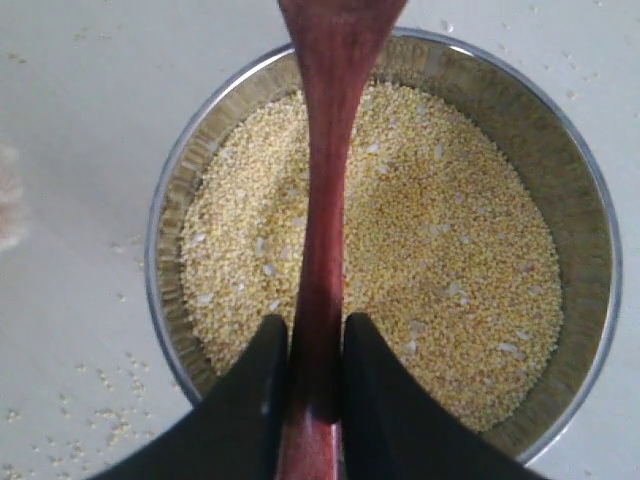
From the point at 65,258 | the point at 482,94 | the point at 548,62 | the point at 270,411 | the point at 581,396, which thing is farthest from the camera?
the point at 548,62

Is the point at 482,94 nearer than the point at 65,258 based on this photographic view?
Yes

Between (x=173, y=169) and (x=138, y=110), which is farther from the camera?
(x=138, y=110)

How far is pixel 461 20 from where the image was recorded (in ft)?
0.740

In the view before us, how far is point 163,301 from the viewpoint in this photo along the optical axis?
14.3cm

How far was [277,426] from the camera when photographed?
0.086m

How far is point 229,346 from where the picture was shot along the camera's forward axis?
153mm

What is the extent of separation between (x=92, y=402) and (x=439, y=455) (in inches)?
6.68

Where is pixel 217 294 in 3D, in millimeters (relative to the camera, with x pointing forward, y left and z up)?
(158, 32, -24)

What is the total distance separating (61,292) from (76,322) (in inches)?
0.54

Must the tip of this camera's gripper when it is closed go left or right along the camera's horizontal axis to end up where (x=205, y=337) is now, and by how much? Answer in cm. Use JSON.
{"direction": "left", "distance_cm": 3.4}

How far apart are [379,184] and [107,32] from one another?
0.464 feet

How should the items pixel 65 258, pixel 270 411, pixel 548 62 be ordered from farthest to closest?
pixel 548 62
pixel 65 258
pixel 270 411

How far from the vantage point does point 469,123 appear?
16.8 centimetres

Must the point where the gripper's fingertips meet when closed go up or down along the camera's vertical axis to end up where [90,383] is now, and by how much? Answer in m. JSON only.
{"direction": "down", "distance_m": 0.032}

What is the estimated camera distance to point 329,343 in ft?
0.331

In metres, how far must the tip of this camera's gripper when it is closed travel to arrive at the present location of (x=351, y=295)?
0.048

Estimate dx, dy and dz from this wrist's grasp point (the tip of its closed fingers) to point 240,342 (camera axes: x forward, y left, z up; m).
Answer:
(0.034, 0.024, -0.007)

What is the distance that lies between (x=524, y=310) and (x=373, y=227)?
0.180 feet

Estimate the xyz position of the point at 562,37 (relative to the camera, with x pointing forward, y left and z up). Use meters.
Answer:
(0.226, -0.111, 0.083)

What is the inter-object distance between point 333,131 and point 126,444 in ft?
0.510

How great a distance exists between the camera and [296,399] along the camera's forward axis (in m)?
0.099

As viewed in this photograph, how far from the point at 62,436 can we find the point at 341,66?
0.581 feet

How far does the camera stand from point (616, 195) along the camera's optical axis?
21.5 centimetres

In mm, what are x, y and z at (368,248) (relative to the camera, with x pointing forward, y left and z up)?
(171, -18, -10)

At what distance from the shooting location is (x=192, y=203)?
0.160 meters

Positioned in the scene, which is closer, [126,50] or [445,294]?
[445,294]
